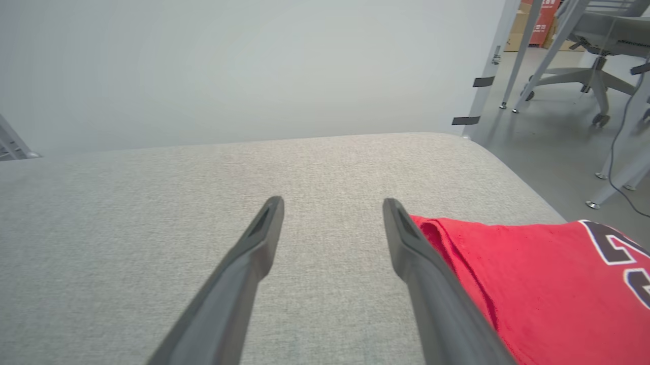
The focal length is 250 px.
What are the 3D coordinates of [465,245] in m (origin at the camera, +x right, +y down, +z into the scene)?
(0.106, 0.048, 0.185)

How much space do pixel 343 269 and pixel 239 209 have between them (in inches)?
5.10

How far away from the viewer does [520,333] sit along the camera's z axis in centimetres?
14.7

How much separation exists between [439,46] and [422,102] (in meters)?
0.121

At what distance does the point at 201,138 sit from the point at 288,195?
1.518 feet

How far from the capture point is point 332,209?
0.267 metres

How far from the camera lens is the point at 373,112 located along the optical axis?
0.599 meters

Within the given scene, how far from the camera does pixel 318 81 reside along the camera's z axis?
549 mm

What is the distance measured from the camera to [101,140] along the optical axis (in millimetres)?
634

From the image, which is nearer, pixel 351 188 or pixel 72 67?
pixel 351 188

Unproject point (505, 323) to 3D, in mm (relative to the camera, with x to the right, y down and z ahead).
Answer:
(109, 87, 146)

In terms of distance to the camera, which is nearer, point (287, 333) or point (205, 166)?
point (287, 333)

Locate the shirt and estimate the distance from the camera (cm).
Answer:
(533, 284), 17.2 cm

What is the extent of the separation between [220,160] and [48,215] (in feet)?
0.648

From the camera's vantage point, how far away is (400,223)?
9.1 cm

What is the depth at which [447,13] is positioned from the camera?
1.545 ft

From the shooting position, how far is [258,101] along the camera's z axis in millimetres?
576

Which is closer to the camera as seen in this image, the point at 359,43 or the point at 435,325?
the point at 435,325
